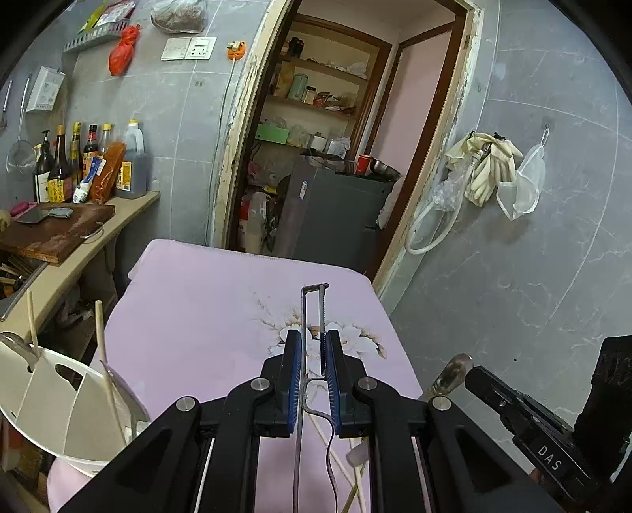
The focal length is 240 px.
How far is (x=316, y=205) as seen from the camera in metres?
1.181

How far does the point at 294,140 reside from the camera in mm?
1762

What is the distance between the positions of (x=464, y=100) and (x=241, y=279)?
39.51 inches

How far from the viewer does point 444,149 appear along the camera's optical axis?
28.83 inches

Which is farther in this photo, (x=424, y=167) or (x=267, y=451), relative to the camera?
(x=424, y=167)

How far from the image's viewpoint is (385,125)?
1482mm

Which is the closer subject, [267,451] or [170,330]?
[267,451]

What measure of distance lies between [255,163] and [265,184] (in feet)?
0.662

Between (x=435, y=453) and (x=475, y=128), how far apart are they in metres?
1.082

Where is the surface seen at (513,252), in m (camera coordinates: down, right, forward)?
(-0.069, 0.610, 0.547)

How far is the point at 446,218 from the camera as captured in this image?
803 millimetres

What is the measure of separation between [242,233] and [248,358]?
5.100 feet

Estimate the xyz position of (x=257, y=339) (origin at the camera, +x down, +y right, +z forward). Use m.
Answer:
(0.094, -0.080, 0.341)

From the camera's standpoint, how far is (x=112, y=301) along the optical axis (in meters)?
0.714

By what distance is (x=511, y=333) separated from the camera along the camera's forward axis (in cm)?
51.9

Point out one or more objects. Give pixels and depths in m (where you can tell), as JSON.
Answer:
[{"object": "thin wire-frame peeler", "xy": [313, 312]}, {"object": "flat metal utensil", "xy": [452, 369], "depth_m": 0.145}, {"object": "desk", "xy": [205, 300], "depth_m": 0.367}, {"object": "white holder", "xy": [51, 399]}]

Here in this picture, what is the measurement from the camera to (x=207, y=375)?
0.264 meters

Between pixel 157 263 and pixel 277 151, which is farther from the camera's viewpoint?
pixel 277 151
